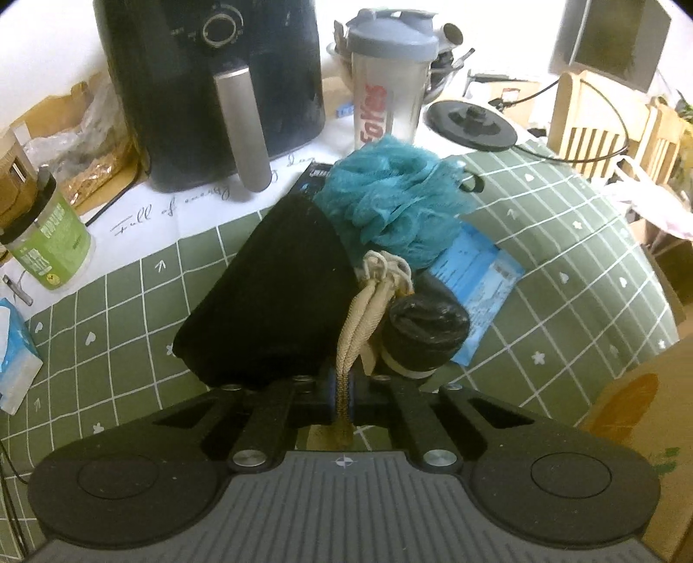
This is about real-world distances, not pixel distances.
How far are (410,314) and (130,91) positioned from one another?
0.324 metres

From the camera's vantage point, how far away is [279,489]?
0.160ft

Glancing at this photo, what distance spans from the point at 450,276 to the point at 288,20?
289mm

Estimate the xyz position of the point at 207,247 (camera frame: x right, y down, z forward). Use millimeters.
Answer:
(-133, -39, 294)

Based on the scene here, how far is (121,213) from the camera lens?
1.066 feet

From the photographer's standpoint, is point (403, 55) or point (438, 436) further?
point (403, 55)

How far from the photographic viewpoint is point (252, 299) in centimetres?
15.1

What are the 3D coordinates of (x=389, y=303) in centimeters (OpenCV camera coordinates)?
(2.4, 0.9, 17.1)

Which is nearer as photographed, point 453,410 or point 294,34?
point 453,410

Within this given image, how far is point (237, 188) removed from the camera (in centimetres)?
33.8

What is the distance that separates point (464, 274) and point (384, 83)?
19.0 cm

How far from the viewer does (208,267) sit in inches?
11.04

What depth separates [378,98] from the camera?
27.1cm

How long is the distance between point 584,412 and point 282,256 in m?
0.271

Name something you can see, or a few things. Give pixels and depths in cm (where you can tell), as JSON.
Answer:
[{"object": "black cloth", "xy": [276, 294], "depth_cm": 15.6}, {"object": "tissue pack", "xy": [13, 364]}, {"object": "blue packet", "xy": [480, 281], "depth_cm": 25.5}, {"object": "teal mesh sponge", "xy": [398, 207]}, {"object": "black roll", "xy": [424, 338], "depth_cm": 16.2}, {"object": "tan drawstring pouch", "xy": [362, 312], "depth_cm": 15.1}]

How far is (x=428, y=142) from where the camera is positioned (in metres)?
0.393

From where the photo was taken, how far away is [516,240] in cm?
30.1

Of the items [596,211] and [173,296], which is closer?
[173,296]
